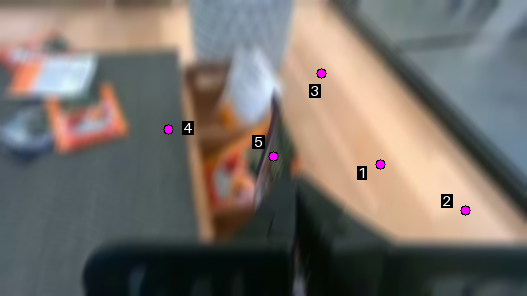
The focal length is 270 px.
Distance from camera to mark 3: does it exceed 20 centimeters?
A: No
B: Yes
B

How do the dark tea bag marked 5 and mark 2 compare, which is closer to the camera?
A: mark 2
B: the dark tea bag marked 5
B

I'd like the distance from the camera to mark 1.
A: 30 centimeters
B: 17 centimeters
A

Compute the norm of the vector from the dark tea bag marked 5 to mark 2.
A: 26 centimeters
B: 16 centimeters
A

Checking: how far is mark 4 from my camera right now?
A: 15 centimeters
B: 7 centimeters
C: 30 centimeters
C

